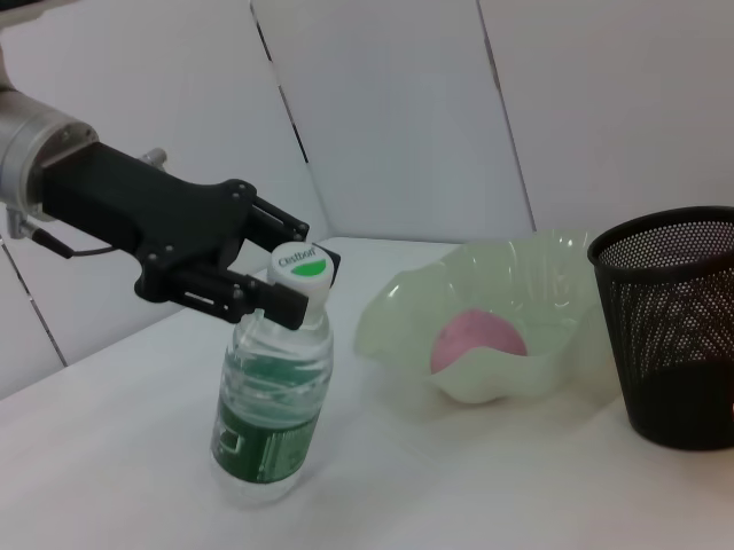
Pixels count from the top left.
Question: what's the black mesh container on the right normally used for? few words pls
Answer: holding pens or small trash

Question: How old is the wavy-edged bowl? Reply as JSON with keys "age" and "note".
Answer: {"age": null, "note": "can't tell the bowl's age from a photo"}

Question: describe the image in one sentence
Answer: A black robot gripper holds a clear water bottle with a green label over a white table, next to a pale green wavy bowl with a pink object in it and a black mesh bin.

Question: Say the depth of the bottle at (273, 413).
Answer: 373 mm

